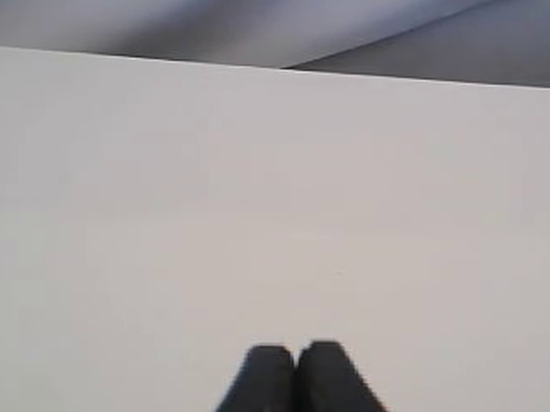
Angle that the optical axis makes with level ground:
32 deg
